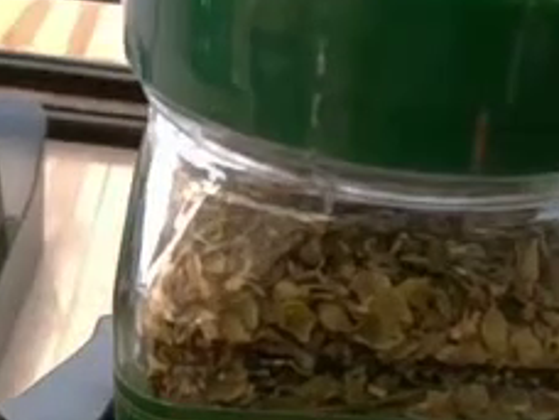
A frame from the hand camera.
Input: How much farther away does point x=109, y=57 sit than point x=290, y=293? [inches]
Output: 20.8 inches
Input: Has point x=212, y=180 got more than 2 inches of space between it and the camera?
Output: Yes
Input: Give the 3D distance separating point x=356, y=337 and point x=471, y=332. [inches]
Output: 0.3 inches
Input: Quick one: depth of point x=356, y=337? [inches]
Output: 2.4 inches
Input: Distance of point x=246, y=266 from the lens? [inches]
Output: 2.4 inches
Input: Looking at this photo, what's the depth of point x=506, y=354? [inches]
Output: 2.4 inches
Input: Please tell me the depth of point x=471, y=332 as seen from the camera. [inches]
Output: 2.4 inches
